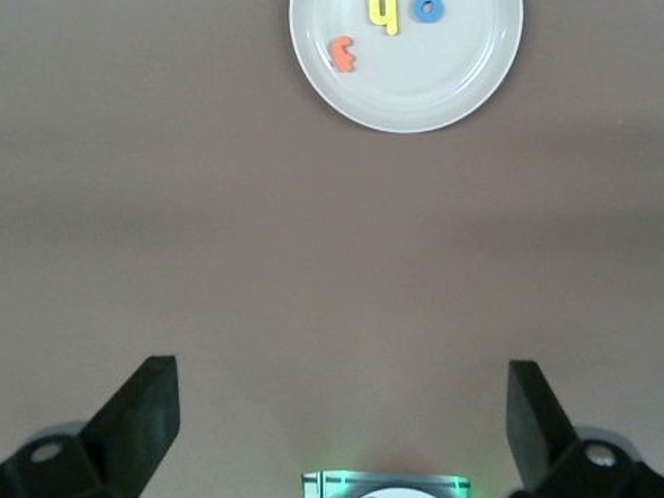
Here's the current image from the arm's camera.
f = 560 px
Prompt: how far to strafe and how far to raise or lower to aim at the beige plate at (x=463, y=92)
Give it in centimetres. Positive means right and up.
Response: [8.5, 8.7]

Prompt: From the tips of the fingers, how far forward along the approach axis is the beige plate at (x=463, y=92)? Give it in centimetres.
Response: 35.4

